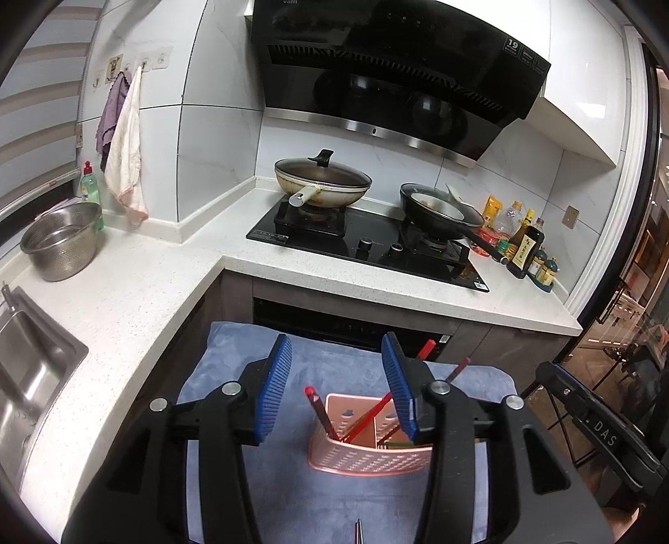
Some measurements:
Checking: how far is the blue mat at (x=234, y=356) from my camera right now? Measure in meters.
about 0.426 m
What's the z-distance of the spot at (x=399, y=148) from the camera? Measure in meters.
about 0.960 m
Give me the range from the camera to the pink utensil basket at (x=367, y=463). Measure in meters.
about 0.251 m
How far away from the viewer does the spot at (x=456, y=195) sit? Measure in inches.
about 29.1 in
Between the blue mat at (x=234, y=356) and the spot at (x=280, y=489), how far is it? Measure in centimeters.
about 25.0 cm
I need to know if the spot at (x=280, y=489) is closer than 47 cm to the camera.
yep
